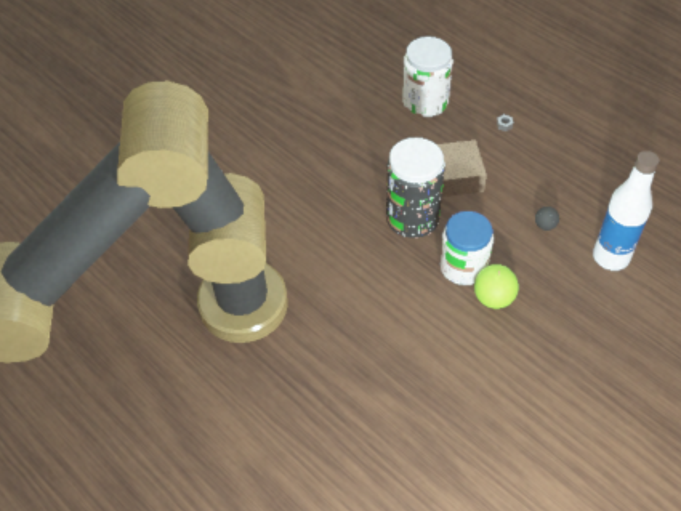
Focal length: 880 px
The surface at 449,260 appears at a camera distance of 4 feet.
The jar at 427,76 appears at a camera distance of 5 feet.
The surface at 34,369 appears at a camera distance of 4 feet.
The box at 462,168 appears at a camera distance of 5 feet.
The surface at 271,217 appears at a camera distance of 5 feet.
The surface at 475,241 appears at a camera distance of 4 feet.
